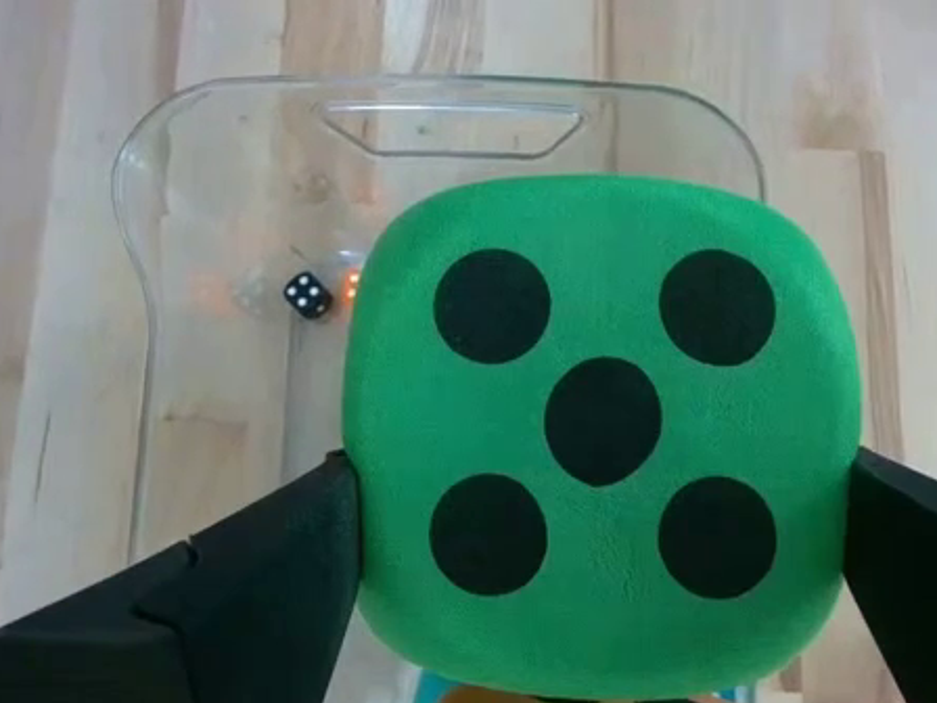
<question>Judging by the image, how wide do you think the top green die is? Answer in a sentence.</question>
<answer>A gripper closing on the top green die needs an opening of about 0.075 m.</answer>
<question>From this vantage point, how far off is the top green die? Answer in a sentence.</question>
<answer>The photo places the top green die at a depth of 0.098 m.</answer>
